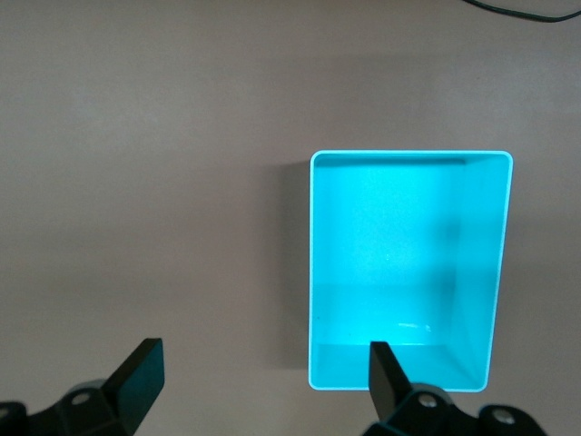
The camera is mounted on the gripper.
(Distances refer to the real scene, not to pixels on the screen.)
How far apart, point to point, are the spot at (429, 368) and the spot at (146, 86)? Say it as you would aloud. Fifty-eight centimetres.
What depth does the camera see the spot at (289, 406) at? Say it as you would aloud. Fifty-nine centimetres.
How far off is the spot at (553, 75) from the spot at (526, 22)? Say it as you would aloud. Eight centimetres.
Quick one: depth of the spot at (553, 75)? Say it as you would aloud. Forty-eight centimetres.
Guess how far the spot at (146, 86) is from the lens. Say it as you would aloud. Fifty centimetres.
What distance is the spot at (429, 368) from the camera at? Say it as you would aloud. Fifty-one centimetres.
